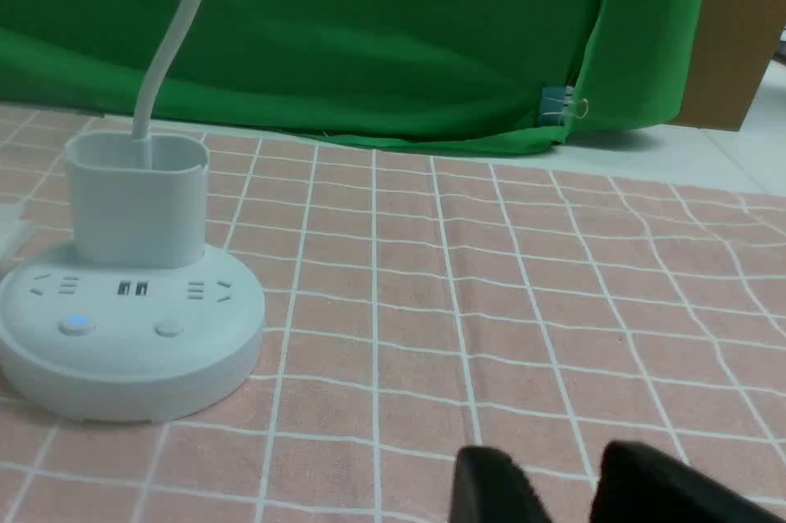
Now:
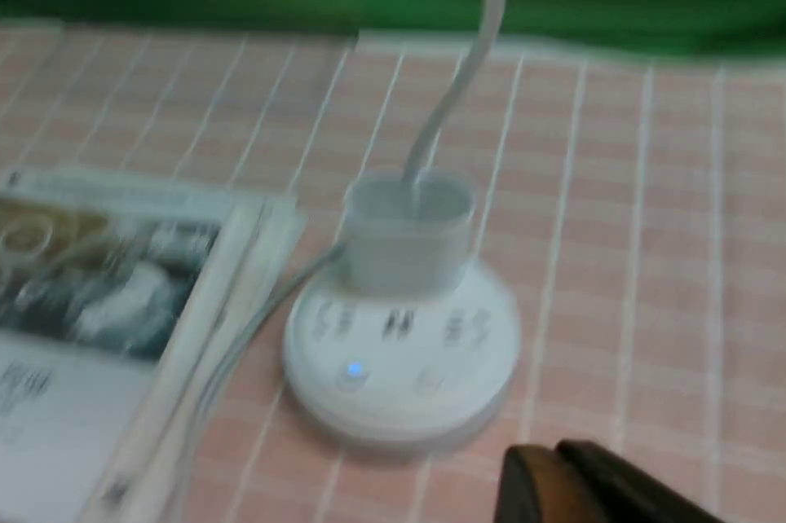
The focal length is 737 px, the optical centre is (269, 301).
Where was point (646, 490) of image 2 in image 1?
on the gripper
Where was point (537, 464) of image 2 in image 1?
on the gripper
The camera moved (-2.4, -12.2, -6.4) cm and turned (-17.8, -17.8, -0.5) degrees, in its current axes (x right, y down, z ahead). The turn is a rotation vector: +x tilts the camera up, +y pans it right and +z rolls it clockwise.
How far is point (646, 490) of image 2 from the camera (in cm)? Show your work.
Match in image 1: it moves with the camera, so can't triangulate
Estimated depth ~ 10.1 cm
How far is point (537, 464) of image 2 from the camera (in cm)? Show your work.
Match in image 1: it moves with the camera, so can't triangulate
Estimated depth ~ 10.9 cm
